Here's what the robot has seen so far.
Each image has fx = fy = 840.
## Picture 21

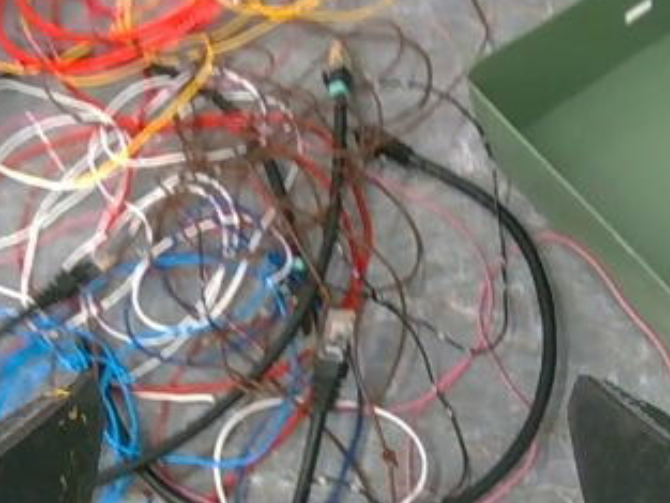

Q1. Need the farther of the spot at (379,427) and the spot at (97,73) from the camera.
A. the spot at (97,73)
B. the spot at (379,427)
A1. A

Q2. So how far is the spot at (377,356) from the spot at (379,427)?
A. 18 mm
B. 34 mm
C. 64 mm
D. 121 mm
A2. B

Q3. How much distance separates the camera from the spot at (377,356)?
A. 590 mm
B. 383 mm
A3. B

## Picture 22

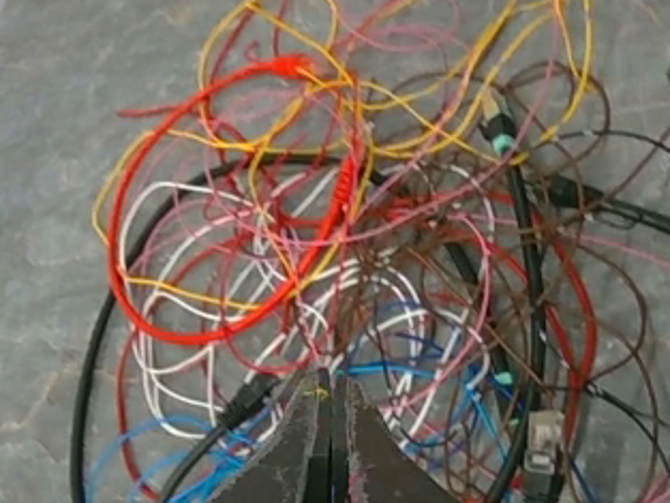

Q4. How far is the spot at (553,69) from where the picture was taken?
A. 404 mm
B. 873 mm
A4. A

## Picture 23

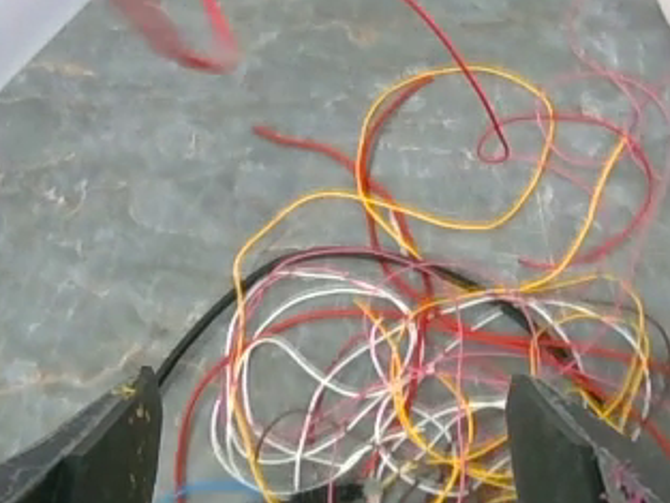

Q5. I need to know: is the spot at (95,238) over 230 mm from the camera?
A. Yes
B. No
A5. A

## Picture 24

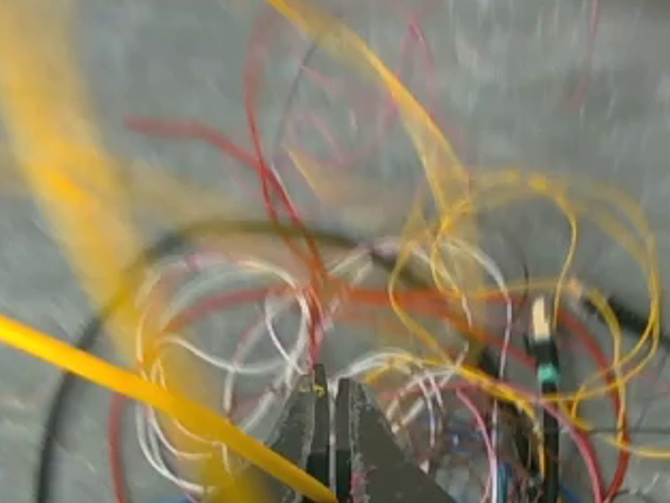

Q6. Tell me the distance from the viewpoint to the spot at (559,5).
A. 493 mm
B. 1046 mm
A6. A

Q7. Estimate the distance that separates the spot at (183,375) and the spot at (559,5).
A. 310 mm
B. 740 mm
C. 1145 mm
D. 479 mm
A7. A

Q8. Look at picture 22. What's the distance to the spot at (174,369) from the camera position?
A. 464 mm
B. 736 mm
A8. A

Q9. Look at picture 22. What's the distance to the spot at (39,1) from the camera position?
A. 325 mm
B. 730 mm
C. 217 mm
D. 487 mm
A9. B

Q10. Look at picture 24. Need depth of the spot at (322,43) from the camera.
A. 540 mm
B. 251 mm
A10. A

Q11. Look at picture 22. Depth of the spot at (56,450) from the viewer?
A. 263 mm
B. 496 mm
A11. B

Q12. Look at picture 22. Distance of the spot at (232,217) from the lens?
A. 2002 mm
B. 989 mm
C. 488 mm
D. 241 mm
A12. C

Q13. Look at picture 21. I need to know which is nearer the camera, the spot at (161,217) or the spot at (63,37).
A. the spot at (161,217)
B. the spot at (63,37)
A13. A

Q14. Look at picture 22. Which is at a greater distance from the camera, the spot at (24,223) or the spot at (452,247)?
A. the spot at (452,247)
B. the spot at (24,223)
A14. B

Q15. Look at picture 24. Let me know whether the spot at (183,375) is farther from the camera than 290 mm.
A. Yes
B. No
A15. A

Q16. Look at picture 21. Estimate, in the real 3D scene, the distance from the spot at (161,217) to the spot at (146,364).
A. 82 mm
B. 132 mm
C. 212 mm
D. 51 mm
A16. A

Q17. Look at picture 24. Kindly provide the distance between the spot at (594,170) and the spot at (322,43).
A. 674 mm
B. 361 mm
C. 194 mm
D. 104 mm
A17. C

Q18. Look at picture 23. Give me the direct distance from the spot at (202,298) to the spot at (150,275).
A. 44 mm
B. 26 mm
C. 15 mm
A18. A

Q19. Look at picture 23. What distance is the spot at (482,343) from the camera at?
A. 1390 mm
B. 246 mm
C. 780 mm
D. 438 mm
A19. D

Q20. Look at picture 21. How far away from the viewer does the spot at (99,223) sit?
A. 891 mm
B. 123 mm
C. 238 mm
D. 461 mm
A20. D

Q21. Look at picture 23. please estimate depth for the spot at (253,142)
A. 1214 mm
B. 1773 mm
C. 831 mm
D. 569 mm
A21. D

